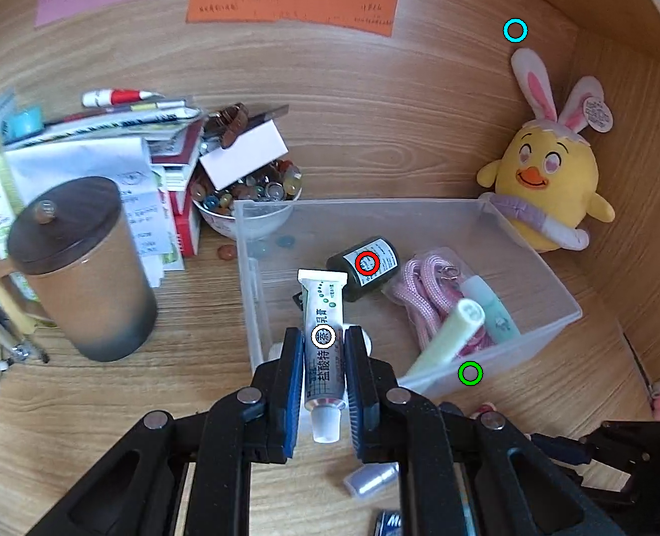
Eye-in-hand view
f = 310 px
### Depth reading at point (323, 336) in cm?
12.0

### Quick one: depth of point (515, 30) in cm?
25.6

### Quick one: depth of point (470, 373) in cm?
18.8

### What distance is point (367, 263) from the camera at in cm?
24.2

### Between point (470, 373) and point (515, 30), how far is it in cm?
41.1

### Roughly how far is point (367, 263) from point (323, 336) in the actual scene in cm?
13.0

